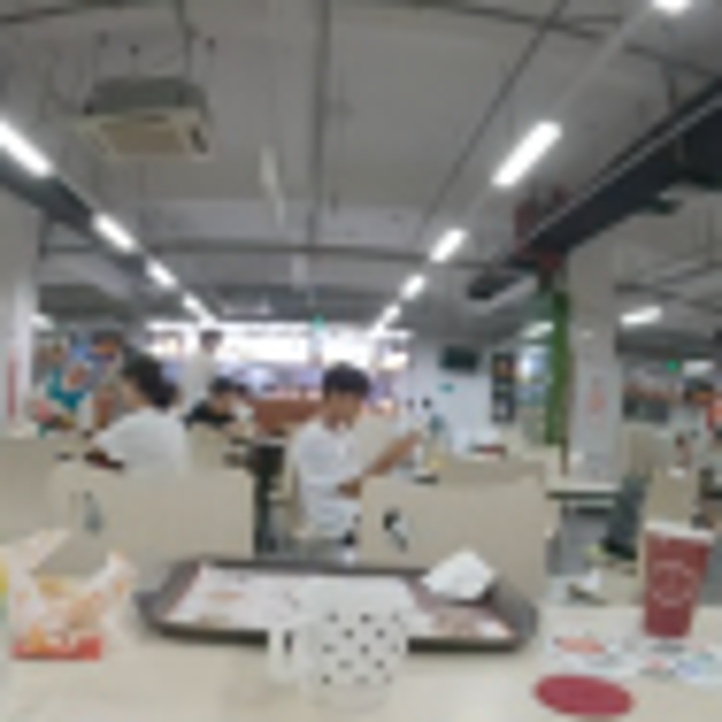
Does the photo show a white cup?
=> Yes.
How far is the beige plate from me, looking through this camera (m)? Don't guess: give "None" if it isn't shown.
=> None
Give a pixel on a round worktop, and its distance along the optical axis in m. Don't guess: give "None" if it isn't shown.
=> None
